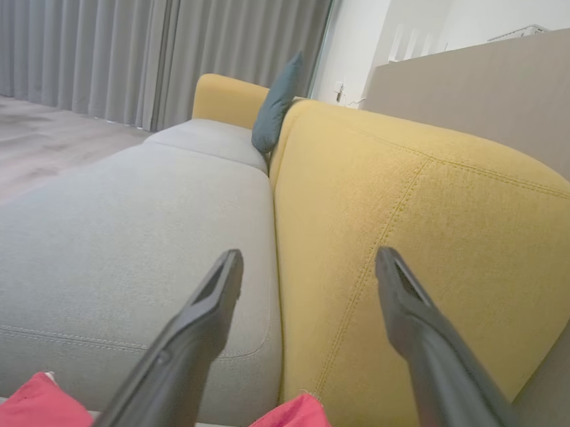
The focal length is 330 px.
The yellow backrest at x=444, y=232 appears at a camera distance of 319 mm.
From the viewpoint, pixel x=241, y=170 is farther than pixel x=266, y=341 by approximately 815 mm.
Pixel x=427, y=113 sits deeper in the scene than pixel x=566, y=273, by 588 mm.
A string stretched from pixel x=266, y=341 to the yellow backrest at x=444, y=232 would measure 302 mm.
The photo places pixel x=128, y=38 at a depth of 3137 mm.
Of the two, pixel x=331, y=77 and pixel x=261, y=348, the farther is pixel x=331, y=77.
From pixel x=261, y=348 to pixel x=241, y=170 it is 912 mm.
